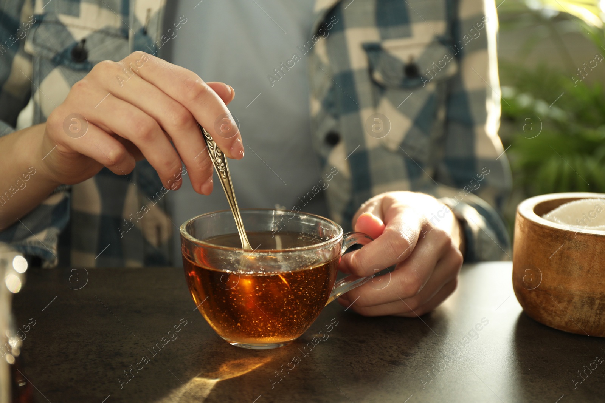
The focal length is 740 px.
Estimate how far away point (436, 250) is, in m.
0.491
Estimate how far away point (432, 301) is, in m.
0.494
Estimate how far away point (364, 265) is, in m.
0.465
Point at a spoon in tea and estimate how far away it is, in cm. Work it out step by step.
Position in the image: (225, 184)
Opposite edges: (198, 123), (248, 249)
Size in the image = √((248 - 198)² + (249 - 123)²) = 136 px
Real size ≈ 8.4 cm
Depth = focal length × real size / size in the image = 740 × 8.4 / 136 = 45.7 cm
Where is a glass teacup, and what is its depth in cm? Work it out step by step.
Position in the image: (266, 273)
Opposite edges: (187, 278), (369, 278)
Size in the image = 369 - 187 = 182 px
Real size ≈ 10.4 cm
Depth = focal length × real size / size in the image = 740 × 10.4 / 182 = 42.3 cm
